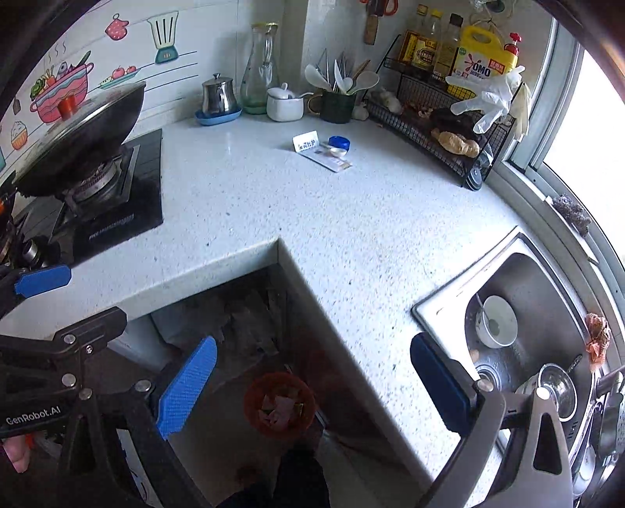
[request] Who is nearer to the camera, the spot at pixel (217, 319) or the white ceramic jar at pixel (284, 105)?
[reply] Closer: the white ceramic jar at pixel (284, 105)
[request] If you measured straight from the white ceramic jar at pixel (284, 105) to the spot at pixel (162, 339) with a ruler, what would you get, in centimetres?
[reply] Around 72.1 cm, point to point.
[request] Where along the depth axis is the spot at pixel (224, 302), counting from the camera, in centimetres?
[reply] 63.7 cm or so.
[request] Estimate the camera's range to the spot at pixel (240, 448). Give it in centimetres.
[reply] 71.5 cm.
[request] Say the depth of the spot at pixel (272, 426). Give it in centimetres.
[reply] It's about 71.1 cm away.
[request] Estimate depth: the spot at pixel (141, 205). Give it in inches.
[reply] Somewhere near 11.7 in.
